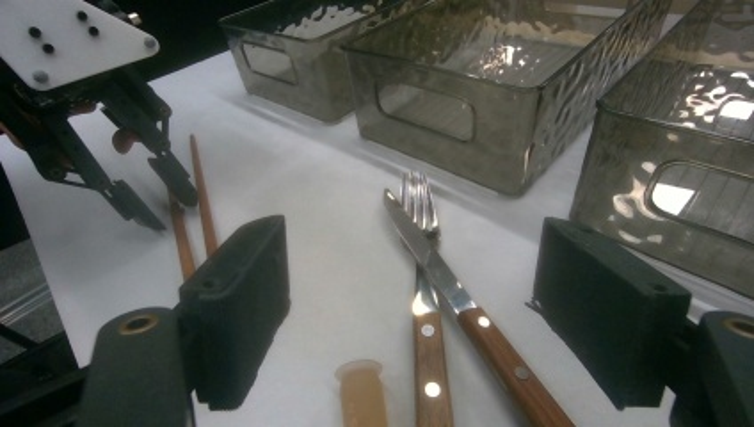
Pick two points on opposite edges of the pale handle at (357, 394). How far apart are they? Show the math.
Real size ≈ 1.8 cm
Edges: (339, 397), (383, 391)
Size in pixels = sqrt((383 - 339)^2 + (397 - 391)^2) = 44 px
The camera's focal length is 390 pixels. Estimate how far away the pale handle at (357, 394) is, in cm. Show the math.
Depth = focal length * real size / size in pixels = 390 * 1.8 / 44 = 16.0 cm
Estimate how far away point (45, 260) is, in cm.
26.7
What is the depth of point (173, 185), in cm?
27.0
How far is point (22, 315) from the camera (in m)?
1.008
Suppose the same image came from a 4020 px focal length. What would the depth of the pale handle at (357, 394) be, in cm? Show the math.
Depth = focal length * real size / size in pixels = 4020 * 1.8 / 44 = 164.5 cm
